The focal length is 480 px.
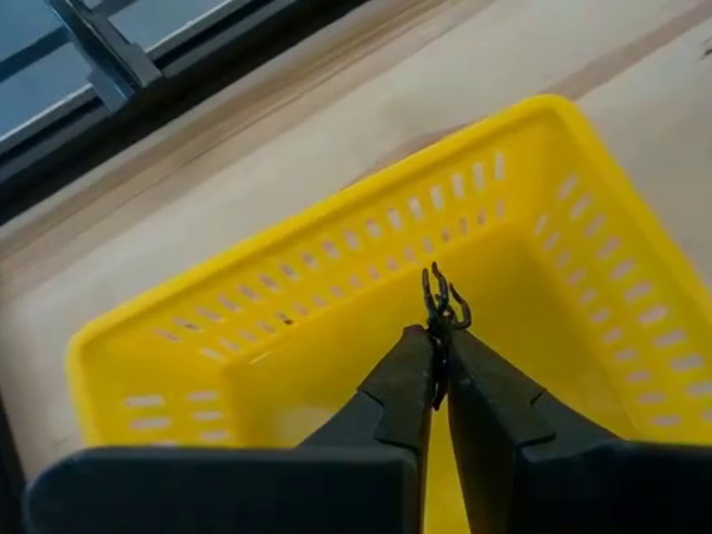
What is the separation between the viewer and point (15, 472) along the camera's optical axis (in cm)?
18.8

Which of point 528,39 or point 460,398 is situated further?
point 528,39

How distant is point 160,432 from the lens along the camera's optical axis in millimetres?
145

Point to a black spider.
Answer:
(441, 306)

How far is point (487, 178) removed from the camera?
5.58 inches

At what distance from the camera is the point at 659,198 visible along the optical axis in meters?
0.166

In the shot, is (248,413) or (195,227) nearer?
(248,413)

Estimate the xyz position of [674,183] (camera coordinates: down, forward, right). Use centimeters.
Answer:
(-3.1, 16.6, 11.6)

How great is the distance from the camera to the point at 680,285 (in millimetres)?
103

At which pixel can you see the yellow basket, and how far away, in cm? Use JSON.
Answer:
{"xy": [616, 282], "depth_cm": 12.8}

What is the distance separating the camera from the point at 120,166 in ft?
0.734

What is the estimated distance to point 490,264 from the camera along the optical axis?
170 mm

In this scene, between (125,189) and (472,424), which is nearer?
(472,424)

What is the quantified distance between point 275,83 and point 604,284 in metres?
0.161

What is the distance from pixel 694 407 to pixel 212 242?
17.6 centimetres

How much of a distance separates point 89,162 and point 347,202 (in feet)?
0.502

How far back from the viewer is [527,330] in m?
0.161

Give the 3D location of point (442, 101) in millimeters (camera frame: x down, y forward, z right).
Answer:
(-68, 196, 36)

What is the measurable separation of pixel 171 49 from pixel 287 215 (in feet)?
0.302
